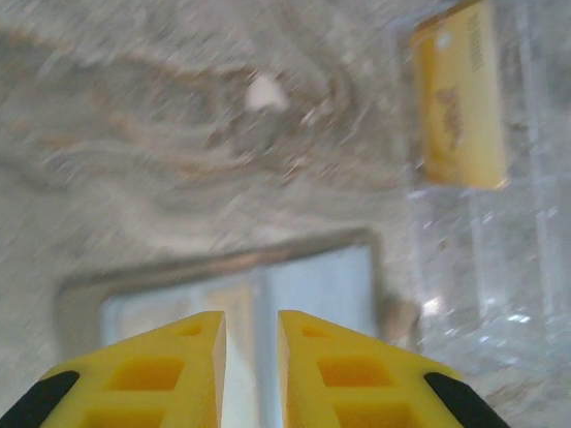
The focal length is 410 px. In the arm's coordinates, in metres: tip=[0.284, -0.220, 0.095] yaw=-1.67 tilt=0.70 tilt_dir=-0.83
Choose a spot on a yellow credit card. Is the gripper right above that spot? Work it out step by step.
Yellow credit card: at (457, 92)
Where the gripper would land: (152, 276)
Offset right in the image ≈ 0.143 m
Offset up in the image ≈ 0.086 m
Image right, in the arm's axes = (cos(yaw), sin(yaw)) = (cos(-1.67), sin(-1.67)) = (-0.099, -0.995)
Image up, in the arm's axes = (-sin(yaw), cos(yaw)) = (0.995, -0.099)
Move = offset right × image right + offset up × image up = 0.143 × (-0.099, -0.995) + 0.086 × (0.995, -0.099) = (0.071, -0.151) m
Target = tip + move = (0.284, -0.220) + (0.071, -0.151) = (0.355, -0.371) m
Distance to move = √(0.071² + (-0.151)²) = 0.167 m
Lined up (within 0.02 m)? 0.167 ≥ 0.02, so no
